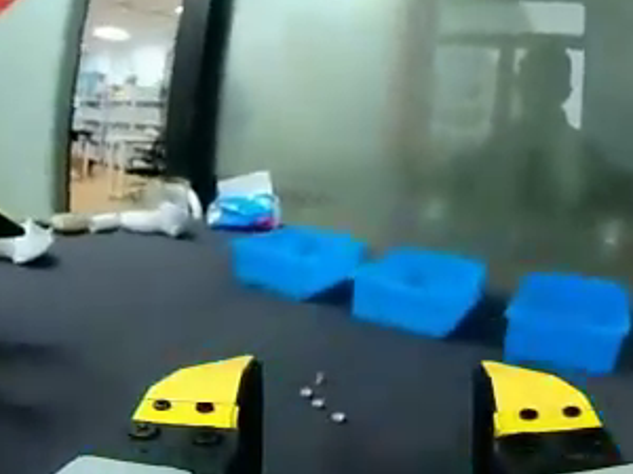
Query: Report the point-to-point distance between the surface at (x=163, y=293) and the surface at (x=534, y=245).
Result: 53.4 centimeters
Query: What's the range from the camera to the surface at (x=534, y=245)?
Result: 63.8 centimeters
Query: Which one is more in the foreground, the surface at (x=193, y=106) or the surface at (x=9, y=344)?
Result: the surface at (x=9, y=344)
